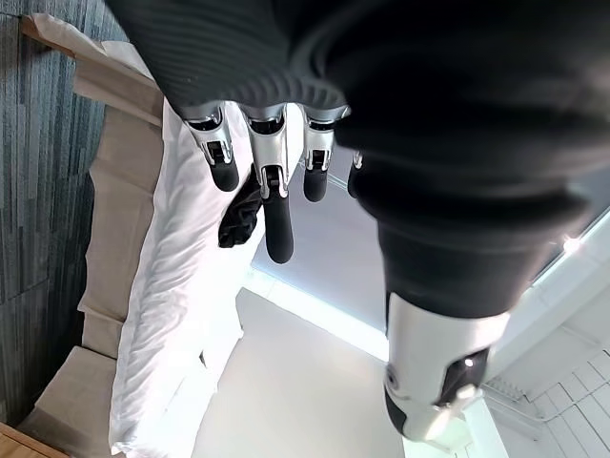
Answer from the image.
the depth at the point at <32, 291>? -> 111 centimeters.
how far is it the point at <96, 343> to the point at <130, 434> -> 43 centimeters.
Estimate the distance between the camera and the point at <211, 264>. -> 90 centimeters.
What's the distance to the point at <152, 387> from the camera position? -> 113 centimeters.
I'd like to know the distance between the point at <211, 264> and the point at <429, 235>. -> 89 centimeters.
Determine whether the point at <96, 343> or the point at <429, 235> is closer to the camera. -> The point at <429, 235>.
